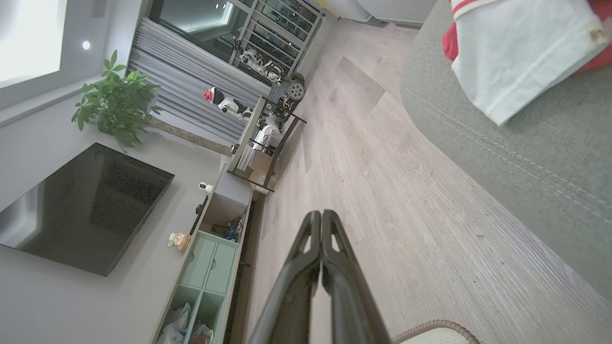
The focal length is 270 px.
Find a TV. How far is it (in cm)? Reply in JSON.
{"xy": [71, 208], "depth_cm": 180.7}
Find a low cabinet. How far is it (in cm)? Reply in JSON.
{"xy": [203, 267], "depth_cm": 174.7}
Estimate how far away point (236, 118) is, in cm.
370.4
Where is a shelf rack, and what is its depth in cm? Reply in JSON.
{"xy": [267, 134], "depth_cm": 310.1}
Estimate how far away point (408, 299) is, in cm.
65.7
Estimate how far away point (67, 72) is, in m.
2.863
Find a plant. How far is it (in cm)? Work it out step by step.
Position in the image: (116, 104)
Opposite edges: (89, 84), (145, 125)
Size in the image = sqrt((145 - 89)^2 + (125 - 84)^2) = 69 px
True size: about 71.7 cm
Depth = focal length * true size / size in the image = 270 * 71.7 / 69 = 280.6 cm
